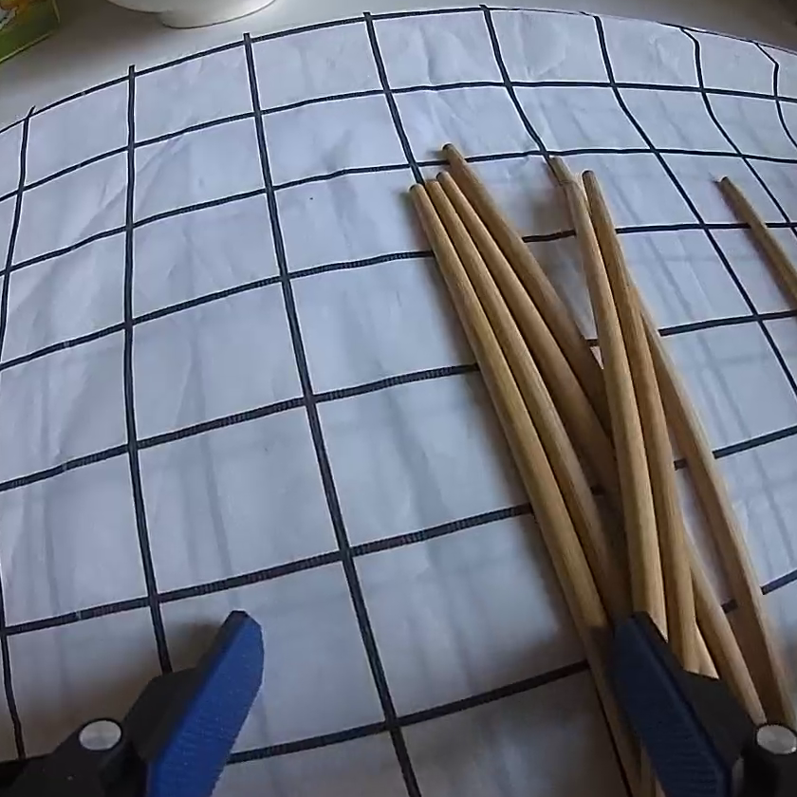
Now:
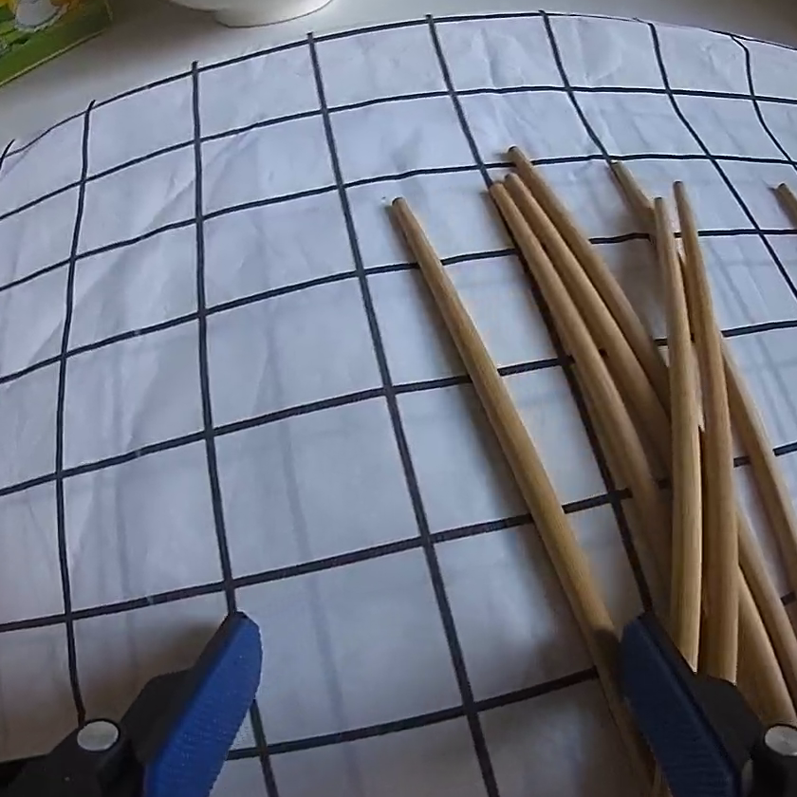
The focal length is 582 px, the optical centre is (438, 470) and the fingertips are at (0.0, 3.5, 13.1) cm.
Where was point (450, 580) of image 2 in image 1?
[369, 594]
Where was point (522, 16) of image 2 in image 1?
[462, 11]
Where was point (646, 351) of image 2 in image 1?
[577, 352]
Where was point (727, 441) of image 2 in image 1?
[664, 443]
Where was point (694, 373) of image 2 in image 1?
[627, 373]
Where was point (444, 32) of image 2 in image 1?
[382, 30]
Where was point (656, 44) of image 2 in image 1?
[601, 37]
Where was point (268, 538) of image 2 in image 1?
[191, 553]
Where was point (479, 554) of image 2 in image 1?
[399, 567]
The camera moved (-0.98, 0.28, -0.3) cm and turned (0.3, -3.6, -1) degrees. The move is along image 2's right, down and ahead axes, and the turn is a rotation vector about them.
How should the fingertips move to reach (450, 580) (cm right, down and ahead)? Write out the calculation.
Match in image 1: (369, 594)
Lens distortion: small
With the camera's turn undone = (369, 594) rotated by (-0.3, 3.6, 1) degrees = (404, 596)
Parallax in x = 404 - 450 = -46 px
Pixels from centre = 404 - 438 = -34 px
Depth = (focal length * move right - pixels from centre * move ahead) / parallax = (582 * (-0.98) - (-34) * (-0.3)) / (-46) = (-570.36 - 10.2) / (-46) = -580.56 / (-46) = 12.6 cm
Right of the camera = (x - centre x) * depth / focal length = (450 - 438) * 12.6 / 582 = 0.3 cm
Down from the camera = (y - centre y) * depth / focal length = (580 - 470) * 12.6 / 582 = 2.4 cm
From the fingertips = (right, down, depth) - fingertips = (0.3, 2.4, 12.6) - (0.0, 3.5, 13.1) = (0.3, -1.1, -0.5) cm
Between the fingers? maybe
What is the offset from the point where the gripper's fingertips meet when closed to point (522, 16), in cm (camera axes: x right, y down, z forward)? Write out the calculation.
Match in image 1: (462, 11)
Lens distortion: too large to triangulate
Estimated depth ~ 17.9 cm
Right of the camera ~ 3.4 cm
Down from the camera ~ -18.2 cm
From the fingertips = (right, down, depth) - fingertips = (3.4, -18.2, 17.9) - (0.0, 3.5, 13.1) = (3.4, -21.7, 4.8) cm
Between the fingers? no
